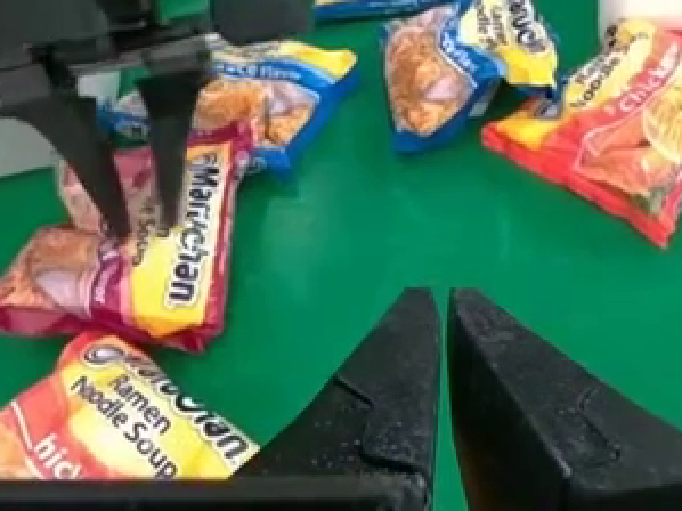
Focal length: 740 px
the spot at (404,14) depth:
53.9 cm
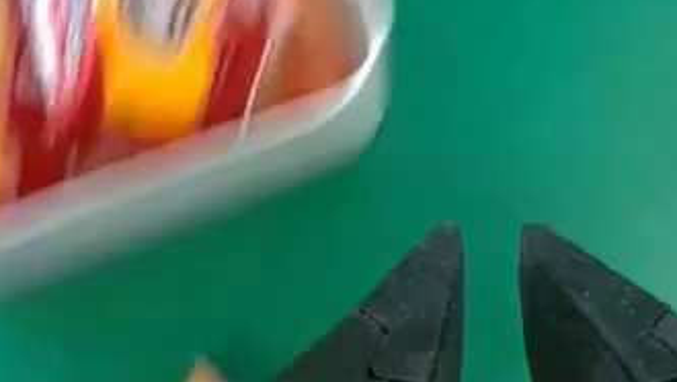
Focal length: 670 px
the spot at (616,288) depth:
7.8 cm
